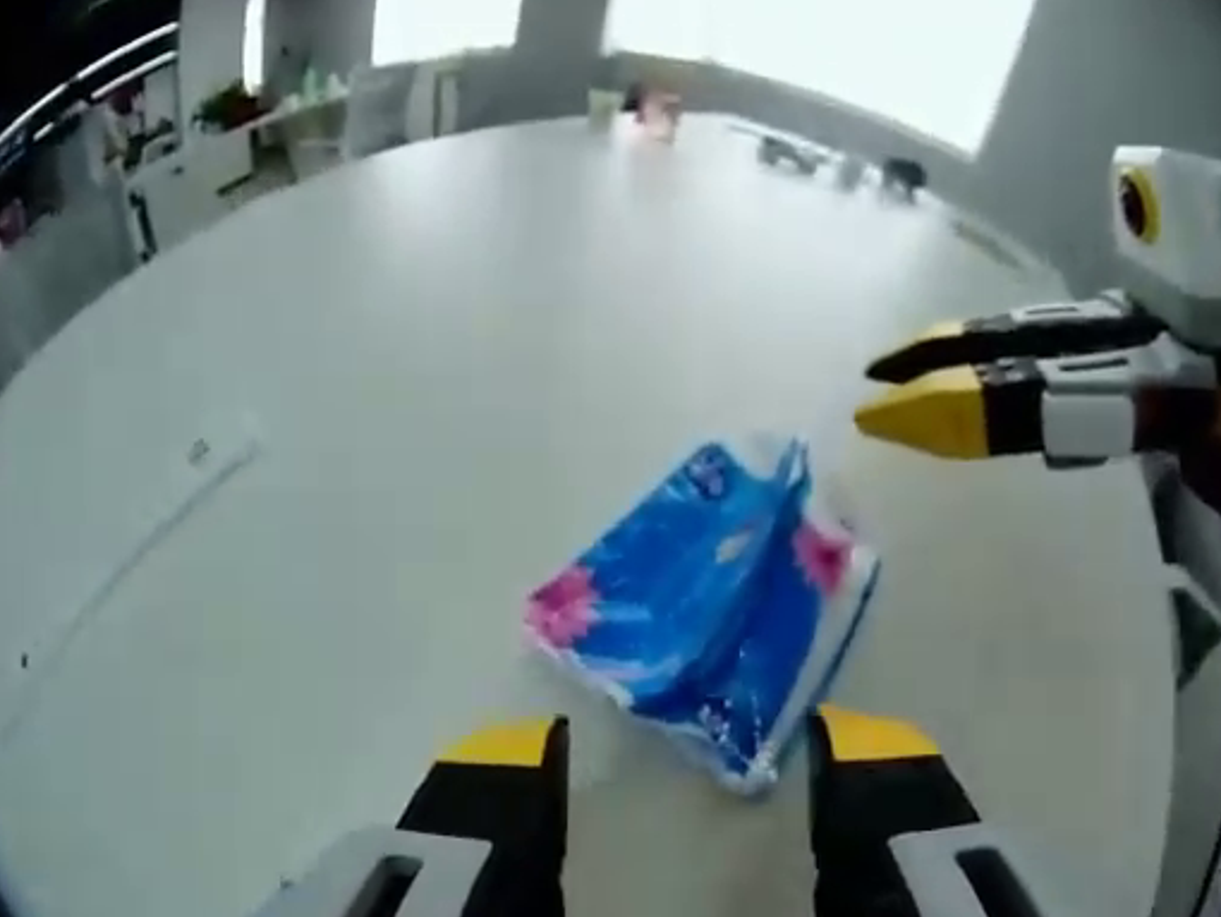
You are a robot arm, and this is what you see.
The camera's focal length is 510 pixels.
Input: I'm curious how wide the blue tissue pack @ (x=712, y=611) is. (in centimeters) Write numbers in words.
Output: Eleven centimetres
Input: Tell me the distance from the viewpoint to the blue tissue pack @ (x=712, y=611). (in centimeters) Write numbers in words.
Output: Eighteen centimetres
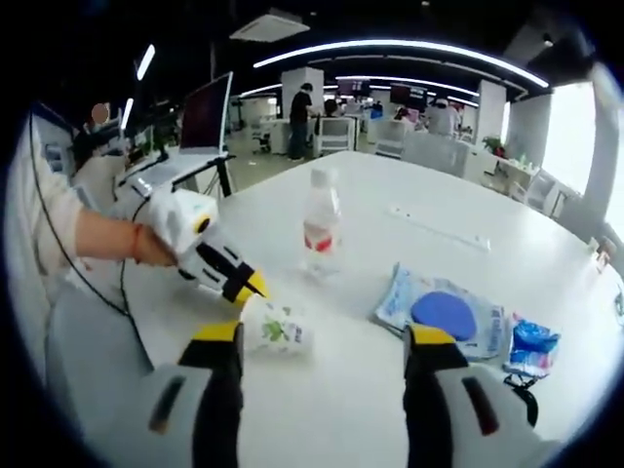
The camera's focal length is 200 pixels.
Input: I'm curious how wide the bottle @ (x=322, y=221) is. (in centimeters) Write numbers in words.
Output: Five centimetres
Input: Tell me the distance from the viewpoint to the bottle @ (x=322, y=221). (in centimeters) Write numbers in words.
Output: Twenty-six centimetres
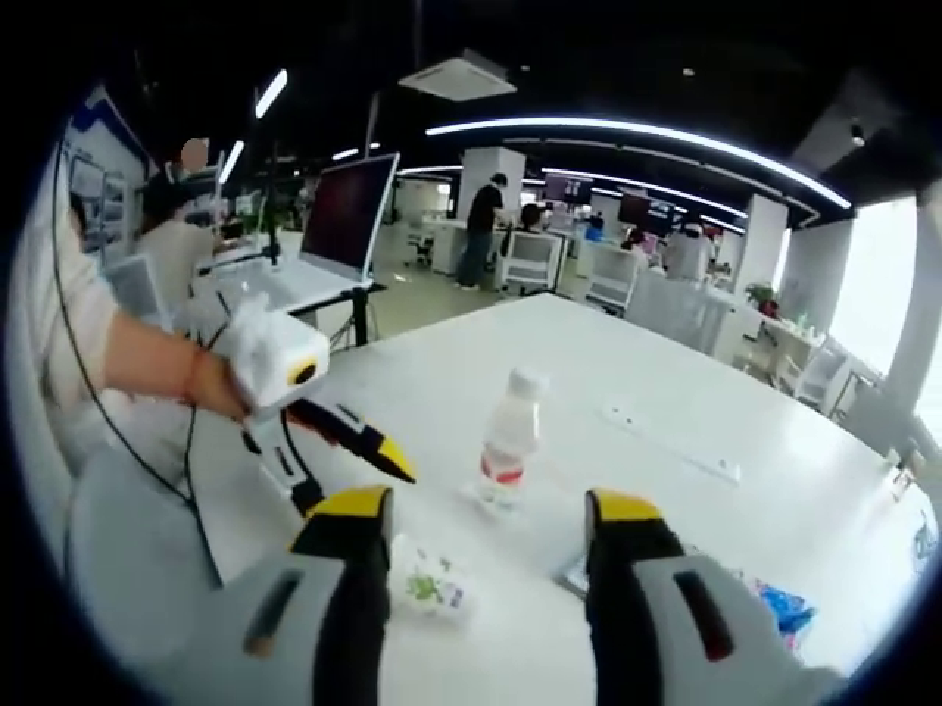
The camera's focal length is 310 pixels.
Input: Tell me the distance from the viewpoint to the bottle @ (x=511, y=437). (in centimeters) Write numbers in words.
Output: Twenty-five centimetres
